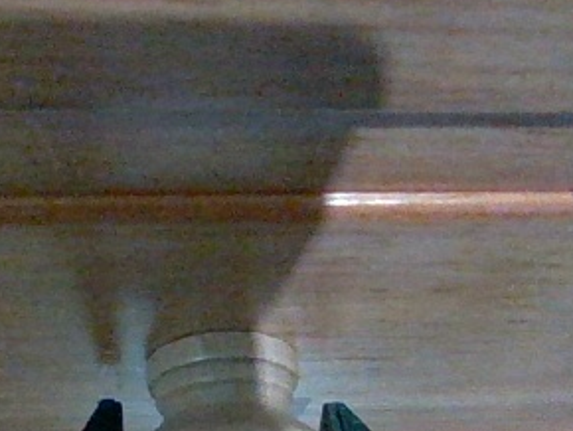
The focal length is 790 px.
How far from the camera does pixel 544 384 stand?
0.112m

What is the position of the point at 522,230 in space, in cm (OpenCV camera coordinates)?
(2.1, 0.1, 7.6)

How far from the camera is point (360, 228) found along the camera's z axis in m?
0.072

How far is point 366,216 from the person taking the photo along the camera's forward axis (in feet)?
0.232

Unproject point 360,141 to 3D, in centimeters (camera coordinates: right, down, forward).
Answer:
(0.5, -0.6, 6.4)

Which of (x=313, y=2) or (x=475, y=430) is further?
(x=475, y=430)

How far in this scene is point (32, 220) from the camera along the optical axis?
0.211 feet

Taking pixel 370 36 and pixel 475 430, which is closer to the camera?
pixel 370 36

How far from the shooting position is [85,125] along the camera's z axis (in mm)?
57

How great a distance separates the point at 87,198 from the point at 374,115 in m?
0.024

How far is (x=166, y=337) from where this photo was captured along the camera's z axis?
3.41 inches

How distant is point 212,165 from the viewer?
6.3 cm

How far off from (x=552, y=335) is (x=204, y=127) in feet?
0.183

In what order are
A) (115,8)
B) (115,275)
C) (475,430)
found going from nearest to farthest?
(115,8)
(115,275)
(475,430)

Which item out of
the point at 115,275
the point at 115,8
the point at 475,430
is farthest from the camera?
the point at 475,430

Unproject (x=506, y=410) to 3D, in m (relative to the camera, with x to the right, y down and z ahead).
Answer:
(0.032, 0.029, 0.120)

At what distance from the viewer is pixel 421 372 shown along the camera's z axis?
0.339 feet

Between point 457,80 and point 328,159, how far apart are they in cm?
1.1

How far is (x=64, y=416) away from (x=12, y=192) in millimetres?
53

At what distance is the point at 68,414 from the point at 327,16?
7.3 centimetres

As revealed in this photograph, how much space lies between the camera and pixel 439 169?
68 millimetres

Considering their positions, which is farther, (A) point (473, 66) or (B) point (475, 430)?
(B) point (475, 430)
